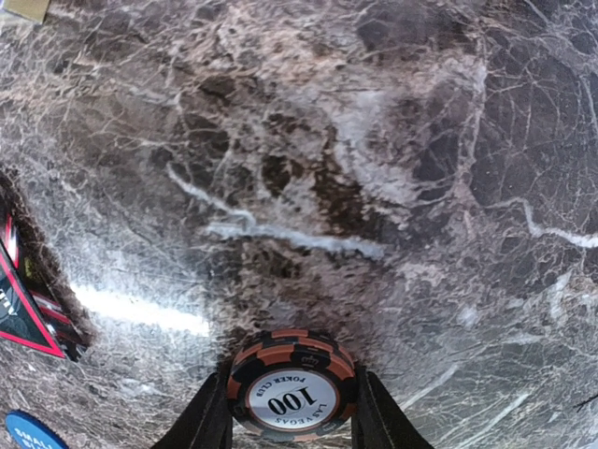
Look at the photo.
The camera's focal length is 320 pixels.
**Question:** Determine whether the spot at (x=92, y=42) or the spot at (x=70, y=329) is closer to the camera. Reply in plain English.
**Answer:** The spot at (x=92, y=42), it seems.

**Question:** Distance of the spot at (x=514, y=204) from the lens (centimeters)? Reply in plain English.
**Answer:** 8.0 cm, roughly.

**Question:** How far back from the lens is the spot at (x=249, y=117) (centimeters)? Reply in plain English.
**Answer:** Estimated at 7.5 cm.

